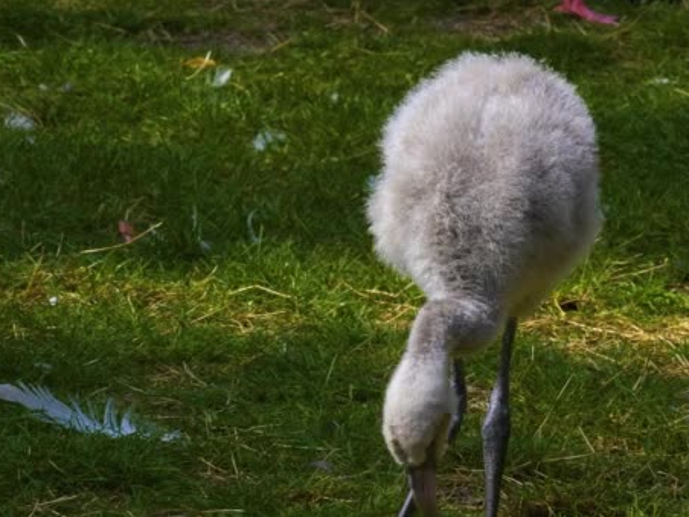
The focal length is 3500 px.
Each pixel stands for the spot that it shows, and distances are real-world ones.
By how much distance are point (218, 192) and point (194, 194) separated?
0.09 m

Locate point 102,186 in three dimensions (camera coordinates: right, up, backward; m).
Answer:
(-0.86, 0.25, -12.42)

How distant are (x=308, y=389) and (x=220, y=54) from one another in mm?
6003

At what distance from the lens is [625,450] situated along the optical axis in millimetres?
9041

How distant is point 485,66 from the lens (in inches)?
336

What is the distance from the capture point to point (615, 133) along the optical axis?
13734mm

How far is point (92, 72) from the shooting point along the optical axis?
14.8 m

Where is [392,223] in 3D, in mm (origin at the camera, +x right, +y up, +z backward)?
(110, 80, -7980)

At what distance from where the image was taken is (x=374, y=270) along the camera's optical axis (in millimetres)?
11375

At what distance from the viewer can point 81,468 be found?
8576mm

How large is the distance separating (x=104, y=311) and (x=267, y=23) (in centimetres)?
616

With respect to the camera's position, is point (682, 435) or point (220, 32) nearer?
point (682, 435)

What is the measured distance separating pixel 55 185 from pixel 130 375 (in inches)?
100

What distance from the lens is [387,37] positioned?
16171 mm

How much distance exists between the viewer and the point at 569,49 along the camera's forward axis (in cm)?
1565

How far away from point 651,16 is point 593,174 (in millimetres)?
8836

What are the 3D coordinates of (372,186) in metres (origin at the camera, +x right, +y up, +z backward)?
(0.08, 0.20, -9.64)

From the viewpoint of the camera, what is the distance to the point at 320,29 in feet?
53.8

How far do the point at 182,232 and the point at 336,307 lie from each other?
0.92 m

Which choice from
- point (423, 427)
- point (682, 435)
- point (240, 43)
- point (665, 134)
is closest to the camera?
point (423, 427)

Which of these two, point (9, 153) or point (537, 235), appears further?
point (9, 153)

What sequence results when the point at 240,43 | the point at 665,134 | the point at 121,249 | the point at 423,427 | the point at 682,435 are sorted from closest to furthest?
the point at 423,427 → the point at 682,435 → the point at 121,249 → the point at 665,134 → the point at 240,43

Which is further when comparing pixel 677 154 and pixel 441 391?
pixel 677 154
